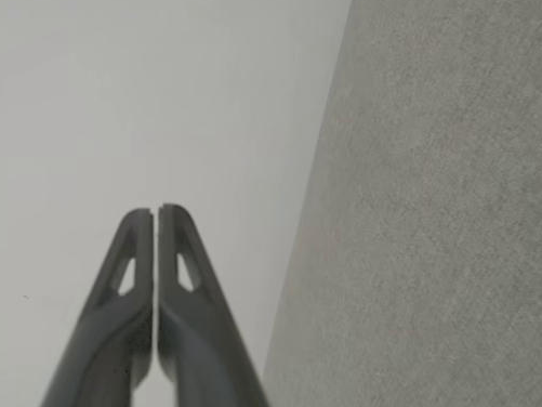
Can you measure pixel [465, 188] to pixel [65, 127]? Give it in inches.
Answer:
18.9 in.
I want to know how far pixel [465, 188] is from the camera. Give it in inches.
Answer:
9.8 in.
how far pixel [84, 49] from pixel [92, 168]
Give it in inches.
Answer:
6.1 in.
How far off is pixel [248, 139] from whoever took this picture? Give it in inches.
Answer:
26.0 in.
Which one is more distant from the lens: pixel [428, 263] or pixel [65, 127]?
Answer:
Pixel [65, 127].
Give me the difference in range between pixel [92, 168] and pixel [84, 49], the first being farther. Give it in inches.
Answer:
3.3 in.
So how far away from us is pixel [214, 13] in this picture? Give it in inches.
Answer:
22.1 in.
